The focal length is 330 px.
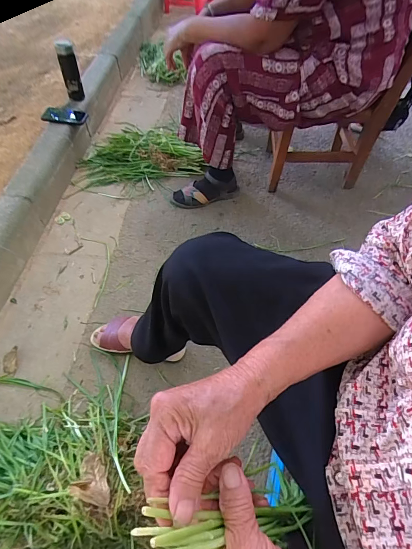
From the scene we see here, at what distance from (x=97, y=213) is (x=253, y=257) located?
2.905 ft

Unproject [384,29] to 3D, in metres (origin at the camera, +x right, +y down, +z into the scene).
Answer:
(0.423, -0.580, 0.780)

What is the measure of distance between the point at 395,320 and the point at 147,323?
1.448 feet

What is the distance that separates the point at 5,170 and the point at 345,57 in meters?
1.144

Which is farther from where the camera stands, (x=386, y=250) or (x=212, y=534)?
(x=386, y=250)

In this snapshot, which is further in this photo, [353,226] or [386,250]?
[353,226]

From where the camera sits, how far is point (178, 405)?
25.3 centimetres

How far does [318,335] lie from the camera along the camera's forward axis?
28.7 centimetres

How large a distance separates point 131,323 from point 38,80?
147.8cm

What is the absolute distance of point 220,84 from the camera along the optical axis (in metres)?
0.861

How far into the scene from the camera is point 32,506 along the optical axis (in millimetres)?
608

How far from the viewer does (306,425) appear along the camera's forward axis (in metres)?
0.364

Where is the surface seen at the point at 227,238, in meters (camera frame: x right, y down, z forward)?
(0.030, -0.050, 0.451)

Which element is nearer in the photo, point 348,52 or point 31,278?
point 348,52

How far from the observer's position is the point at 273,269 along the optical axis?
0.410m

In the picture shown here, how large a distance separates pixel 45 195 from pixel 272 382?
3.568 feet

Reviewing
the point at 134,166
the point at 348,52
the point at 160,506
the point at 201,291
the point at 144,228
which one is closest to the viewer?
the point at 160,506

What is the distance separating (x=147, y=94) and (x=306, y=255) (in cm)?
121.7

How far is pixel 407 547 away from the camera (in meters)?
0.222

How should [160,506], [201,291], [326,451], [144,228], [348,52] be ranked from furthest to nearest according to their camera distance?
1. [144,228]
2. [348,52]
3. [201,291]
4. [326,451]
5. [160,506]

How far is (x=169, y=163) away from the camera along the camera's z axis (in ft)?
4.081

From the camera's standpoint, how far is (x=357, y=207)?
1131mm

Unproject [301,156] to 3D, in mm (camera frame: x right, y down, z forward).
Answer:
(316, -389, 1088)
